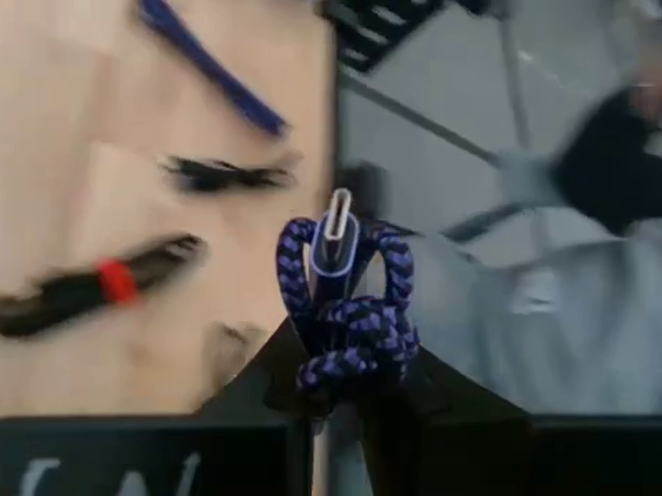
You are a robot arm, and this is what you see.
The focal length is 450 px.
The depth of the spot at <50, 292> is twenty-four centimetres.
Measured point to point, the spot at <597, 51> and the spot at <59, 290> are three hundred ninety-three centimetres apart.
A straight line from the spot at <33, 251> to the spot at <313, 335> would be twenty-six centimetres long.
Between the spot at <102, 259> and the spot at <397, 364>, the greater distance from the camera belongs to the spot at <102, 259>.
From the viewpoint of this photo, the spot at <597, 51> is three hundred thirty centimetres away.
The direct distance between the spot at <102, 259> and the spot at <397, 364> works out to twenty-seven centimetres.
